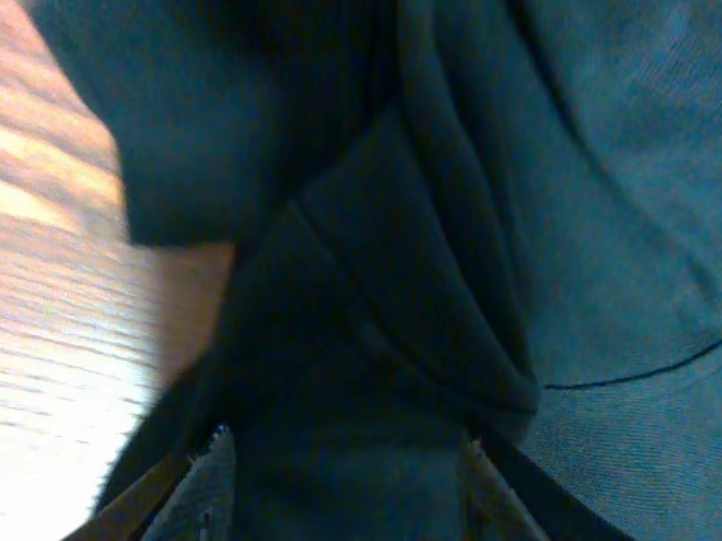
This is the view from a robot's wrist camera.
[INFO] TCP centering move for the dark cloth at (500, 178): 4.7 cm to the right / 3.6 cm up
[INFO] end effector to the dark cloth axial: 6.3 cm
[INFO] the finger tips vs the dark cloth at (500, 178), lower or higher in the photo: lower
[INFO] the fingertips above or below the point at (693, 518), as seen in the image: above
